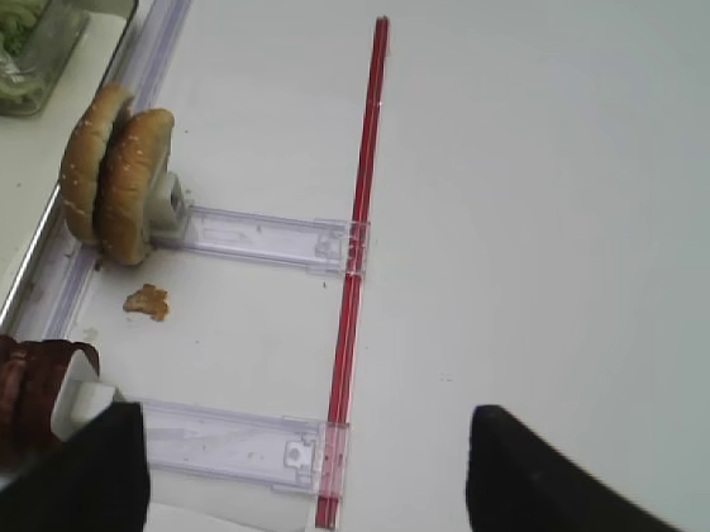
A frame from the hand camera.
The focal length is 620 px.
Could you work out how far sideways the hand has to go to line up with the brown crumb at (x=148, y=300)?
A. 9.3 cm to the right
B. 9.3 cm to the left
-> B
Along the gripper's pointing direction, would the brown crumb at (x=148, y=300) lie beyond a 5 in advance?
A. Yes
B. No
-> A
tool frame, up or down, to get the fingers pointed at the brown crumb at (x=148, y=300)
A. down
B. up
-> A
